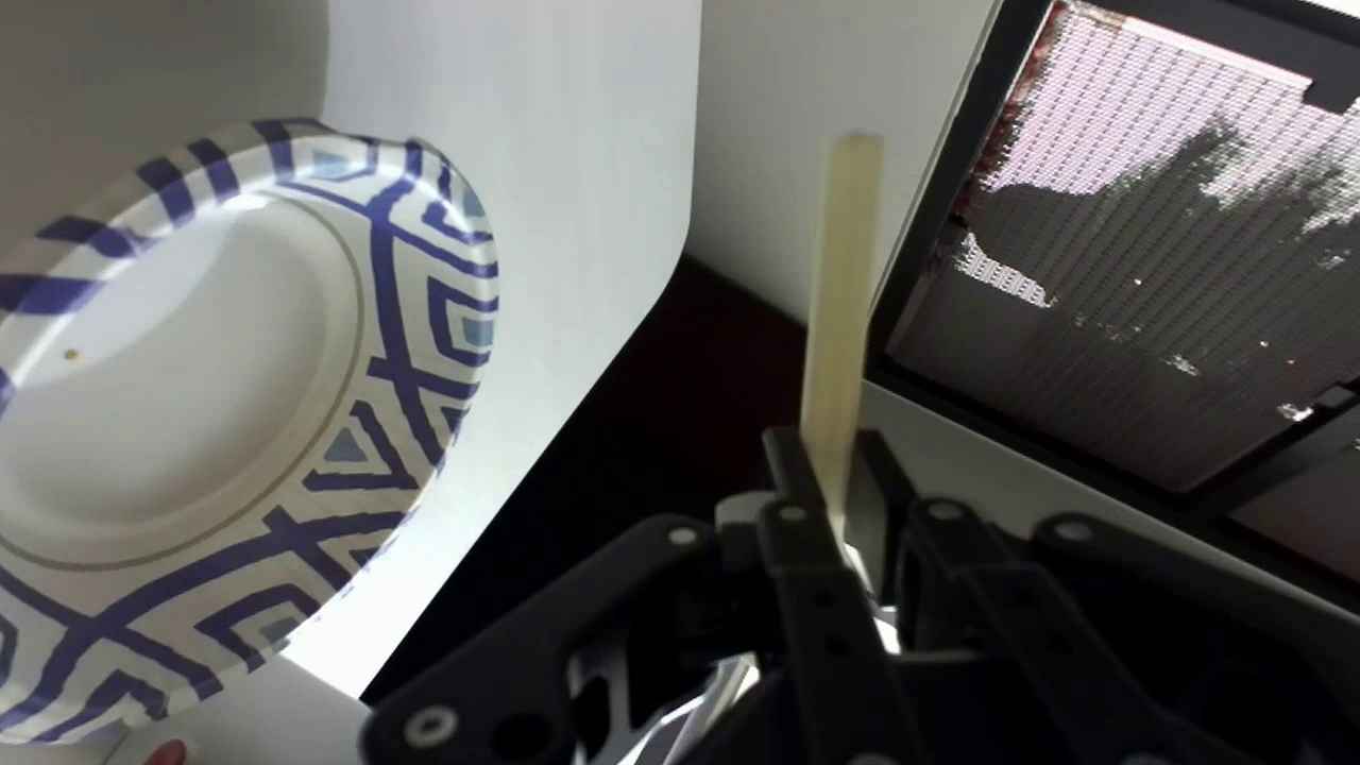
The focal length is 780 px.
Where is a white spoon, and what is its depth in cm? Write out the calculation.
Position in the image: (843, 287)
Edge pixels: (808, 334), (867, 339)
Size in pixels = sqrt((867 - 808)^2 + (339 - 334)^2) = 59 px
Real size ≈ 1.1 cm
Depth = focal length * real size / size in pixels = 780 * 1.1 / 59 = 14.5 cm
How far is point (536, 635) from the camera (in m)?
0.097
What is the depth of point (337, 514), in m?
0.236
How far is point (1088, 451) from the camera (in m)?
1.093
